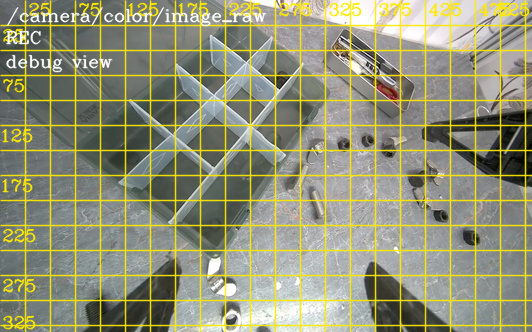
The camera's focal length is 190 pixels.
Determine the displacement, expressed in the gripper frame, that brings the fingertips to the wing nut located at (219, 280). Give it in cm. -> 6.4 cm left; 13.9 cm down; 8.6 cm forward.
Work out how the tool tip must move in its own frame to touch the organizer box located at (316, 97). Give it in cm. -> 8.6 cm right; 3.7 cm up; 29.0 cm forward.
